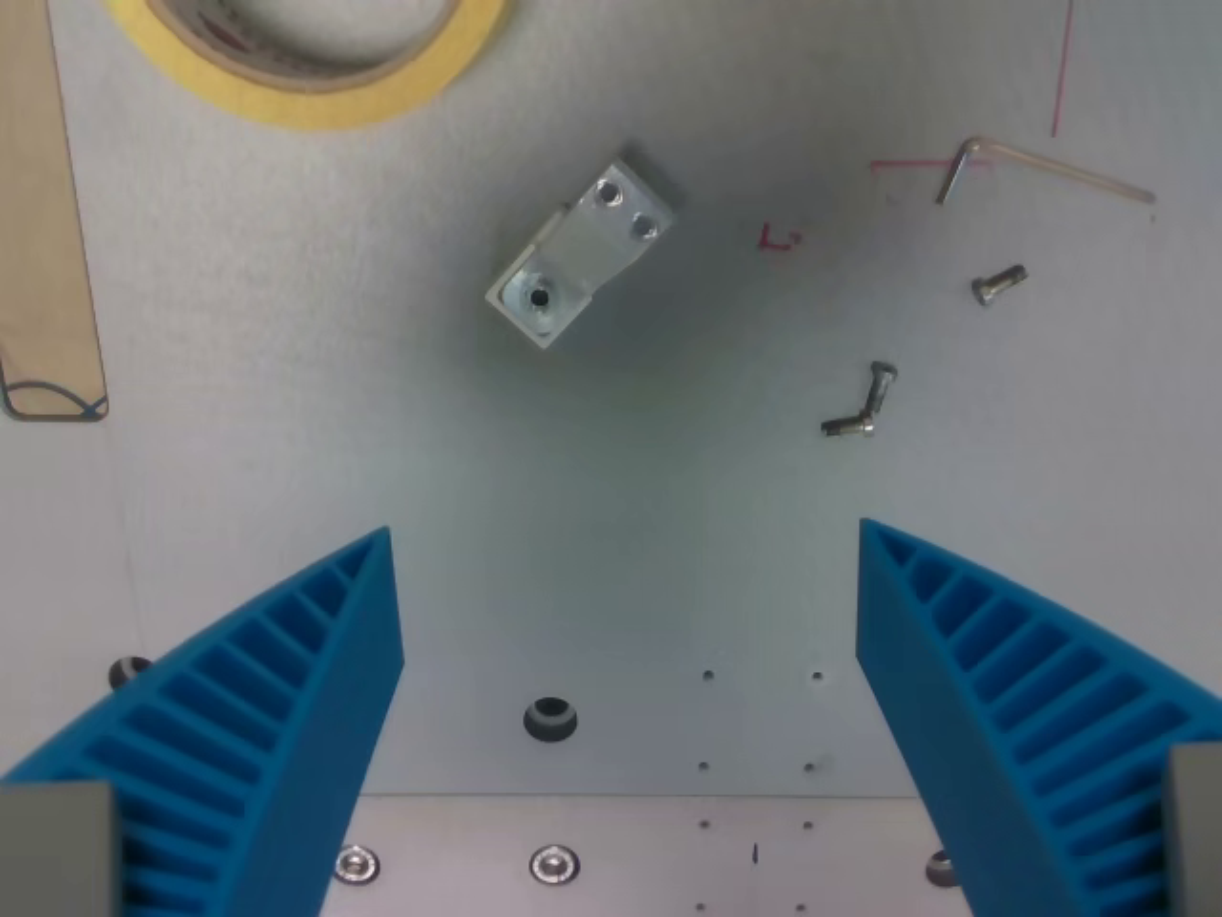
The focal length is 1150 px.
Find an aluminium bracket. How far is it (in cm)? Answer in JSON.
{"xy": [583, 249], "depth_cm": 25.3}
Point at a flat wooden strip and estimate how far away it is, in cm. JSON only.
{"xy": [42, 213], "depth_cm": 25.8}
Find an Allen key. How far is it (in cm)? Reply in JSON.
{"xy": [1043, 163], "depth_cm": 26.0}
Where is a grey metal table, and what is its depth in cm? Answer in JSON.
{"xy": [631, 554], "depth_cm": 30.0}
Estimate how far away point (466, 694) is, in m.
0.317
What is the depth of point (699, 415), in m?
0.284
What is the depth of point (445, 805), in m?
0.331
